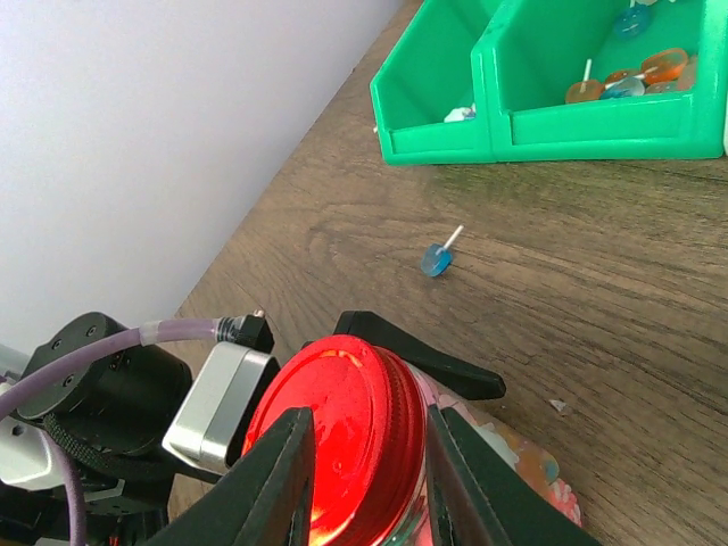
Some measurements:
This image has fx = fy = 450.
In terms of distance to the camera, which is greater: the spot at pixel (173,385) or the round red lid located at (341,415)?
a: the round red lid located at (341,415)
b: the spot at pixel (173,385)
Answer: b
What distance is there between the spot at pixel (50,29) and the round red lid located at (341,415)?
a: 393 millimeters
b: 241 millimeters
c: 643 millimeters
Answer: c
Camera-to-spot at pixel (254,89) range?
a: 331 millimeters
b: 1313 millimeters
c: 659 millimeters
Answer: c
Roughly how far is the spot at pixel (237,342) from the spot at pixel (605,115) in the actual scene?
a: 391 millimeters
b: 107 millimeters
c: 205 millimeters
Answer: c
